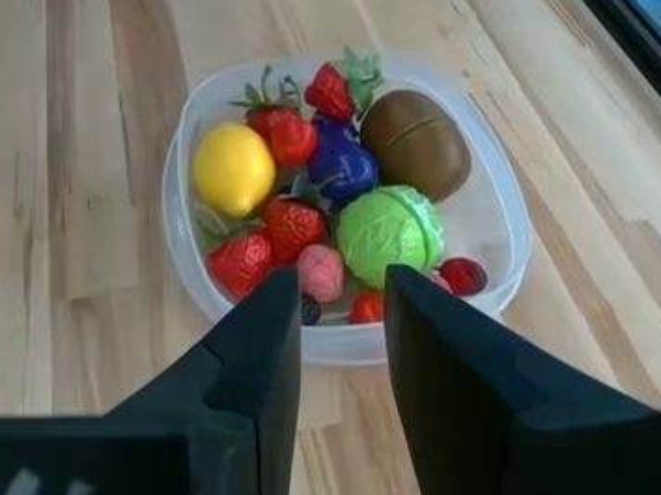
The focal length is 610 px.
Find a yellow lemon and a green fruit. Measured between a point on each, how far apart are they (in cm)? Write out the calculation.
Yellow lemon: pixel (234, 163), depth ≈ 30.5 cm
Green fruit: pixel (391, 228), depth ≈ 29.0 cm
Offset across the image ≈ 8.2 cm
Depth offset = 30.5 - 29.0 = 1.5 cm
Total distance = √(offset across the image² + depth offset²) = √(8.2² + 1.5²) = 8.3 cm
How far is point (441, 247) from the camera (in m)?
0.296
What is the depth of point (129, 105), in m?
0.381
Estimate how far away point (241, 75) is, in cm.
40.4
